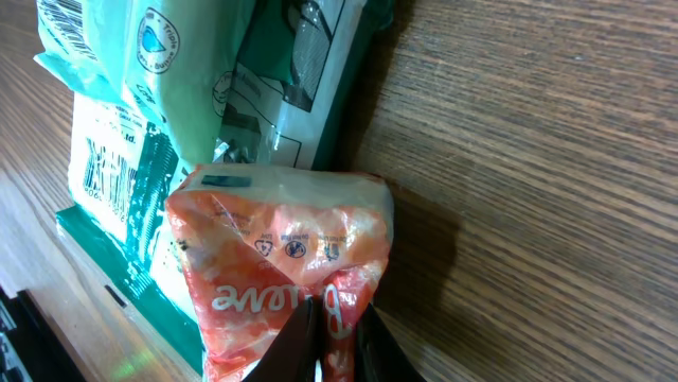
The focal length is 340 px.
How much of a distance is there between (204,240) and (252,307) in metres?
0.022

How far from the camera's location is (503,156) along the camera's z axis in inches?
3.00

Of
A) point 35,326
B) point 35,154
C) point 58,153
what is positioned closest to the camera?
point 58,153

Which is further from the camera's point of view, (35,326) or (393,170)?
(35,326)

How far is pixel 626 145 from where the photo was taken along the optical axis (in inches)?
2.52

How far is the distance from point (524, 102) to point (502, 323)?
0.052 m

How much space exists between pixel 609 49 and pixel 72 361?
16.03 inches

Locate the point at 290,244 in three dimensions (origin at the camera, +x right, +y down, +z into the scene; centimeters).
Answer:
(-1.1, 1.3, 8.3)

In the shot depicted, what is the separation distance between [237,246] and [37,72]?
23.6 cm

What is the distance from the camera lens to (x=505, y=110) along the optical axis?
74mm

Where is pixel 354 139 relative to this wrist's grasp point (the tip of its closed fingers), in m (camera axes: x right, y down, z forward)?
(0.005, -0.049, 0.002)

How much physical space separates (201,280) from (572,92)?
0.311 feet

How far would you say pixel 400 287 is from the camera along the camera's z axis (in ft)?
0.317

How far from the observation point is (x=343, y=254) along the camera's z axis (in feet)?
0.256

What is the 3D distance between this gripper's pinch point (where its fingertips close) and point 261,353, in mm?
24

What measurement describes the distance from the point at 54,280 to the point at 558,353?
359 millimetres

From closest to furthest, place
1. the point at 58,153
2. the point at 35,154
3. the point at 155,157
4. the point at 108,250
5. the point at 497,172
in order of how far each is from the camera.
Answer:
the point at 497,172 → the point at 155,157 → the point at 108,250 → the point at 58,153 → the point at 35,154

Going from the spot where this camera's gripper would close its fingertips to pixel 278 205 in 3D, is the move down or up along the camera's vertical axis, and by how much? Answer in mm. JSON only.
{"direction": "up", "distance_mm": 31}

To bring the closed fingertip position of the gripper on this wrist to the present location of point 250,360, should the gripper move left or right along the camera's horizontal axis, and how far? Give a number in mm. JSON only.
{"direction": "left", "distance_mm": 24}

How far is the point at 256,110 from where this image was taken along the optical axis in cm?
9.8

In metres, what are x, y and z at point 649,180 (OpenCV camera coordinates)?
(0.058, -0.002, 0.063)

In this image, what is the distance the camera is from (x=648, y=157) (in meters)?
0.063

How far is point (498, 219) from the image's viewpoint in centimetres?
7.9

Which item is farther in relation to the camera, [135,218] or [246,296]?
[135,218]

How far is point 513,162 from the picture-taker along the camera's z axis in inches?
2.96

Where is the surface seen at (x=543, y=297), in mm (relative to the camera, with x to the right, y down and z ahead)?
(47, 24, 76)

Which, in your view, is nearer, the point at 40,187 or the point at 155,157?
the point at 155,157
